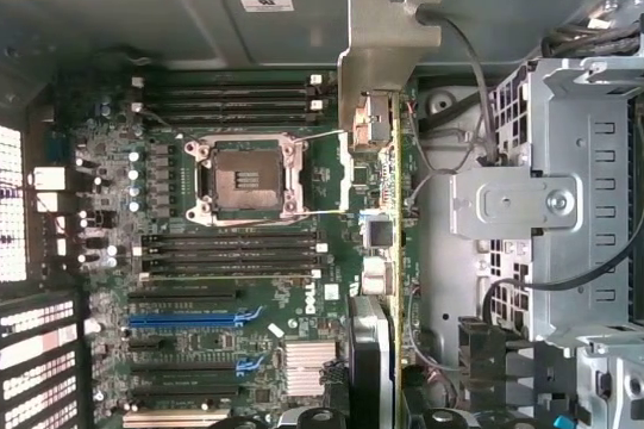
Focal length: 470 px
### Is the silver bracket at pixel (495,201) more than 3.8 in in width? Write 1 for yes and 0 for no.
0

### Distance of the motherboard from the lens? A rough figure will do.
The depth is 15 in.

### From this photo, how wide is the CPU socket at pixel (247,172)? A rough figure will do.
Best guess: 3 in.

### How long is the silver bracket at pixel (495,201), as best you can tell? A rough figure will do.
I'd say 3 in.

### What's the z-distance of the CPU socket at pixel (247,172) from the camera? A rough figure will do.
About 15 in from the camera.

